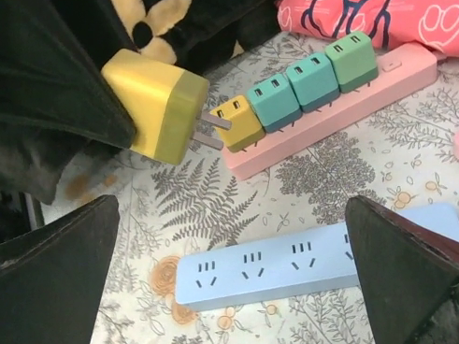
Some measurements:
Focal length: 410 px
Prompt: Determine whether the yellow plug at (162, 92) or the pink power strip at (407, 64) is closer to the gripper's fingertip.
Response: the yellow plug

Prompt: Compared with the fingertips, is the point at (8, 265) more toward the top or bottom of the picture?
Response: bottom

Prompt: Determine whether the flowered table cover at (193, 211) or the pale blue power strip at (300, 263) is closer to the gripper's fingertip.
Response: the pale blue power strip

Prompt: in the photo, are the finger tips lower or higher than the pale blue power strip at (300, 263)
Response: higher

